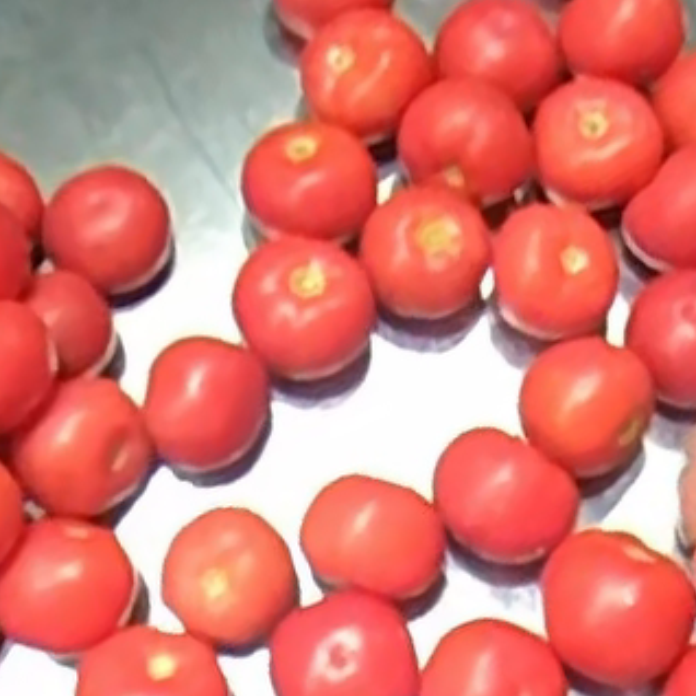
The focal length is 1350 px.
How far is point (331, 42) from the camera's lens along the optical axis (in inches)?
26.40

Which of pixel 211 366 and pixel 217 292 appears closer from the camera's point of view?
pixel 211 366

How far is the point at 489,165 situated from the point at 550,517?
0.18 meters

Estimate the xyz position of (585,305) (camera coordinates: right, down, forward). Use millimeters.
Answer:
(111, -20, 623)

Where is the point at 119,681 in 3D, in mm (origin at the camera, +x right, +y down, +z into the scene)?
(-92, 135, 556)

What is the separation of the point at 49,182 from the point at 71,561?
8.12 inches

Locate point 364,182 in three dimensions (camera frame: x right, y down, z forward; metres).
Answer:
(0.008, -0.081, 0.659)

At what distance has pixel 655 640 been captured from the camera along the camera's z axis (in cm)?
56.0

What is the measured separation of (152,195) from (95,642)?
0.690 feet

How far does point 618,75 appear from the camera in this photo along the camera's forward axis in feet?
2.19

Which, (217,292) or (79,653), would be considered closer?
(79,653)

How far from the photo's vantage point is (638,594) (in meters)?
0.56

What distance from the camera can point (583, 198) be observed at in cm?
65.1

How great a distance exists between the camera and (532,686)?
56.0 cm

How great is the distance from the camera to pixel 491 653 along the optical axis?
0.57 meters

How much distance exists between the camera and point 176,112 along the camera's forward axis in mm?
719

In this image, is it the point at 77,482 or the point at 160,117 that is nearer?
the point at 77,482

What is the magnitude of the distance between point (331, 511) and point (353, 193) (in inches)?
6.27

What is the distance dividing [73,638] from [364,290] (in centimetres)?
20.0

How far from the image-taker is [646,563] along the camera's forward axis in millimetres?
569

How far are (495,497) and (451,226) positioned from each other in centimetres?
13.3
